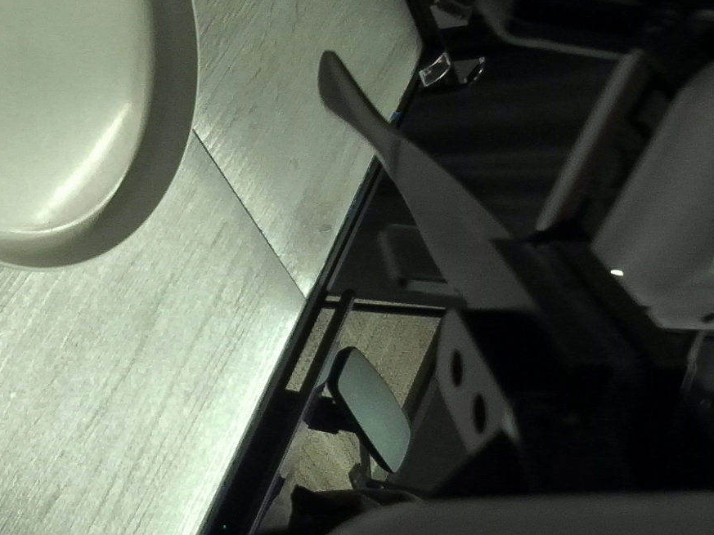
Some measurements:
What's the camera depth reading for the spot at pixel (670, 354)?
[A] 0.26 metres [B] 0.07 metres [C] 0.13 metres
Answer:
[C]
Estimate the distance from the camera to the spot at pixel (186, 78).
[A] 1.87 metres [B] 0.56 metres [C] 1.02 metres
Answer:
[B]
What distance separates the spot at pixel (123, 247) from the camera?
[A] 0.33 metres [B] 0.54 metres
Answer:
[B]
